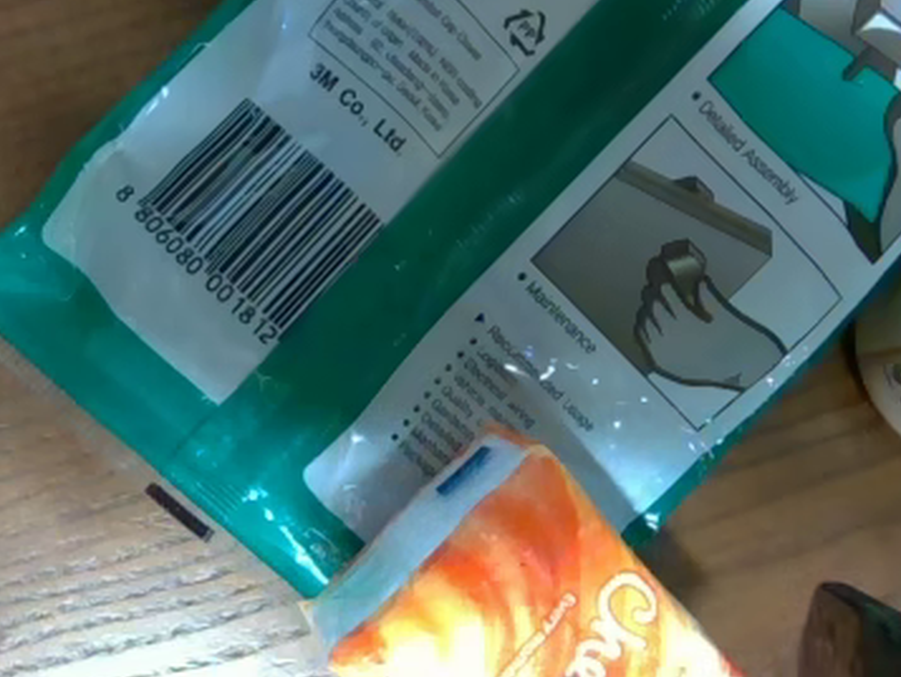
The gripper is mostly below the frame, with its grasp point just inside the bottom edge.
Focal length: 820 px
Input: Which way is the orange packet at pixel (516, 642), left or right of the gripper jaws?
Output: right
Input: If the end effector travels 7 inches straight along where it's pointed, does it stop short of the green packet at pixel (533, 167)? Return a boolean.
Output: false
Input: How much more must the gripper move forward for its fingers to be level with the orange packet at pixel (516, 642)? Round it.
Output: 3 centimeters
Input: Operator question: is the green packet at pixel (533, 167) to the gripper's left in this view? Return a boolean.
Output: false
